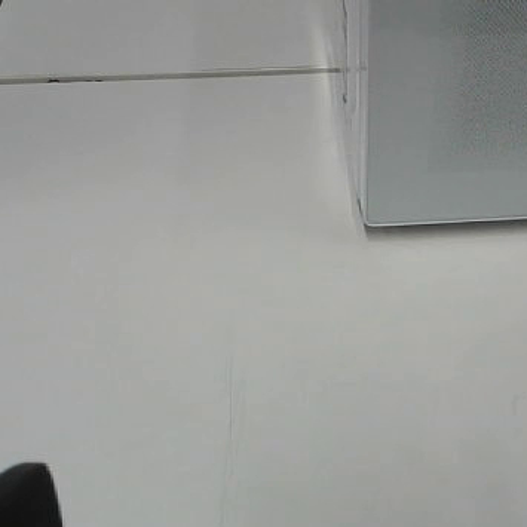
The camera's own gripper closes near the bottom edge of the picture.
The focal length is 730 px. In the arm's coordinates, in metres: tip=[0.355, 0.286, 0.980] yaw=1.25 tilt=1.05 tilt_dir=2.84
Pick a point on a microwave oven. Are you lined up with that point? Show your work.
Microwave oven: pixel (493, 110)
Going straight down, the gripper lands: below the image
Gap right in the image ~ 0.089 m
Gap up in the image ~ 0.348 m
Image right, in the arm's axes = (cos(yaw), sin(yaw)) = (cos(1.25), sin(1.25)) = (0.315, 0.949)
Image up, in the arm's axes = (-sin(yaw), cos(yaw)) = (-0.949, 0.315)
Move = gap right * image right + gap up * image up = 0.089 * (0.315, 0.949) + 0.348 * (-0.949, 0.315) = (-0.302, 0.194) m
Goal = tip + move = (0.355, 0.286) + (-0.302, 0.194) = (0.053, 0.480) m
Length of the move = sqrt((-0.302)**2 + 0.194**2) = 0.359 m
Lined up (within 0.02 m)? 0.359 >= 0.02, so no
